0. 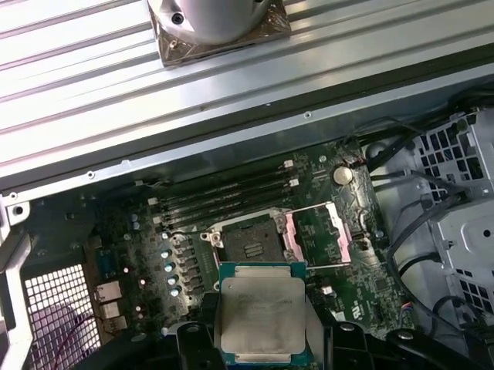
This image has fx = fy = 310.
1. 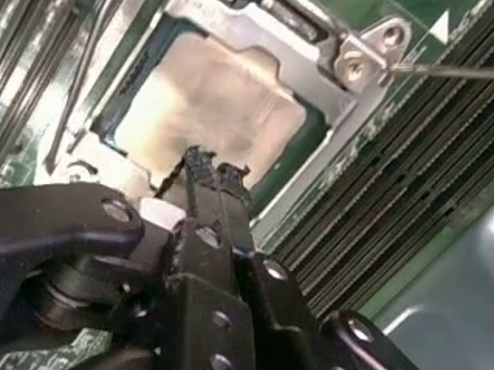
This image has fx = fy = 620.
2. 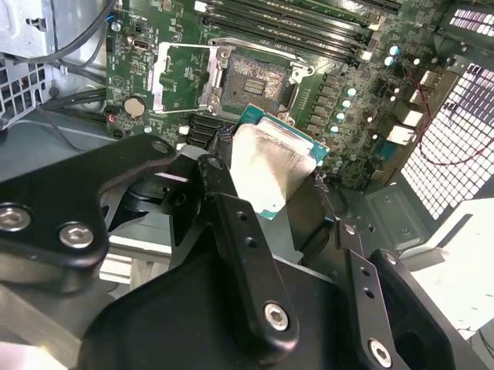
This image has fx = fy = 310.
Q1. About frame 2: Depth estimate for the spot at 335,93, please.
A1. approx. 0.303 m

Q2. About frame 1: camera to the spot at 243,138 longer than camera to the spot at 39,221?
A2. yes

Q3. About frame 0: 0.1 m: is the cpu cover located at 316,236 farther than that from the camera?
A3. yes

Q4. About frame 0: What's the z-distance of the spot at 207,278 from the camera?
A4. approx. 0.327 m

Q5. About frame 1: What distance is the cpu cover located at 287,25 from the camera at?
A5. approx. 0.167 m

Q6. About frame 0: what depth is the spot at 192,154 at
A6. approx. 0.187 m

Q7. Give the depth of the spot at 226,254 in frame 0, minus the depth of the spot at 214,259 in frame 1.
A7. 0.206 m

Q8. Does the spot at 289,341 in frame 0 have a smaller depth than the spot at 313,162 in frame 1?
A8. yes

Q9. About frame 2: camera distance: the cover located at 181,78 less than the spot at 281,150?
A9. no

